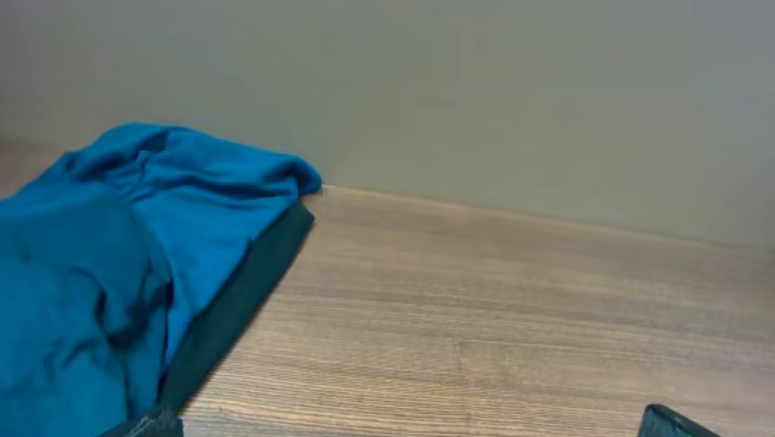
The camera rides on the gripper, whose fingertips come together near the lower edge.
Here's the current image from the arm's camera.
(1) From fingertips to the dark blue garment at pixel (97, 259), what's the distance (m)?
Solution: Around 0.326m, I'd say.
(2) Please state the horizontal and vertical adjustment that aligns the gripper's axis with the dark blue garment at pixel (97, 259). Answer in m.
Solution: The gripper should go 0.225m to the left and 0.072m down.
